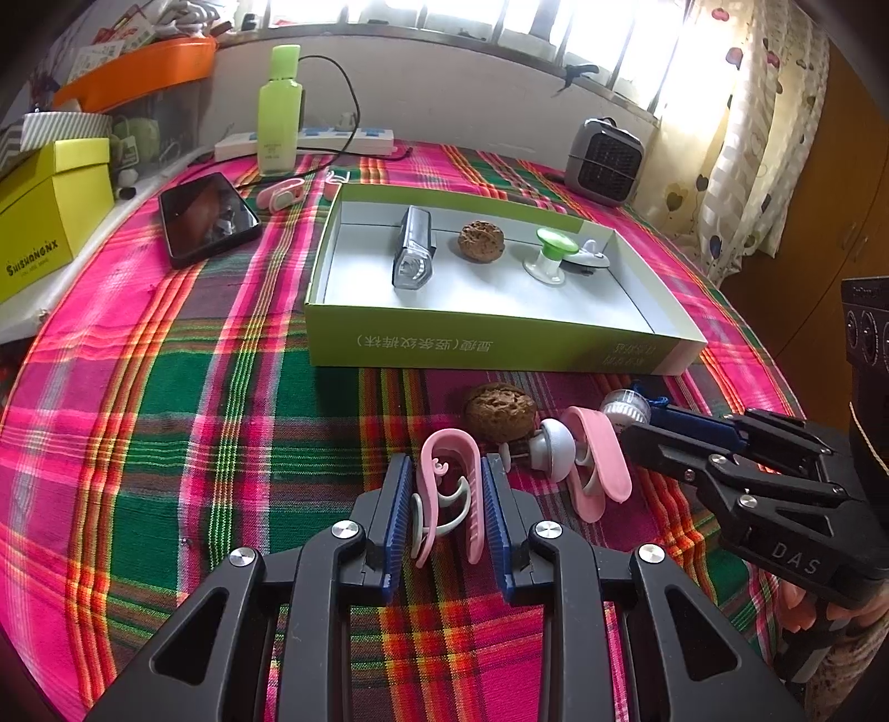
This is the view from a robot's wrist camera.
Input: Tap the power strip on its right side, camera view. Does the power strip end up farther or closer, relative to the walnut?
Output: farther
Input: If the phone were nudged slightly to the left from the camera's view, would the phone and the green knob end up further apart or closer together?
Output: further apart
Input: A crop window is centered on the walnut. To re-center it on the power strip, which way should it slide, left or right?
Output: left
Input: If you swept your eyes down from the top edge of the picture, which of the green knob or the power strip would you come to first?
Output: the power strip
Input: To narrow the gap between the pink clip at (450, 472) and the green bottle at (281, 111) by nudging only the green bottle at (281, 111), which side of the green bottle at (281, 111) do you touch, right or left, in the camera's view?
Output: left
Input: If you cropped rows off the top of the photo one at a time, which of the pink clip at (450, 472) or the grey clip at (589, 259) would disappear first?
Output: the grey clip
